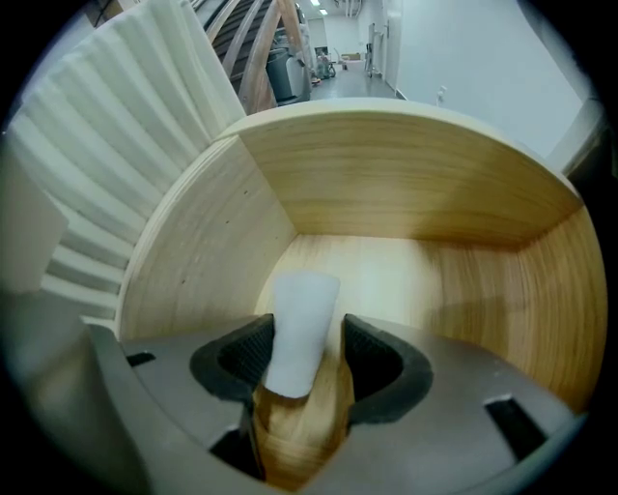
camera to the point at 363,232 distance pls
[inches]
~5in.
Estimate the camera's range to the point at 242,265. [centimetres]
~9cm.
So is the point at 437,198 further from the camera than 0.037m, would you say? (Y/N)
Y.
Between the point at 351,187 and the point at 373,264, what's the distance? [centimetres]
~7cm.
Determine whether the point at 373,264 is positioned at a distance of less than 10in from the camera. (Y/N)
Y.
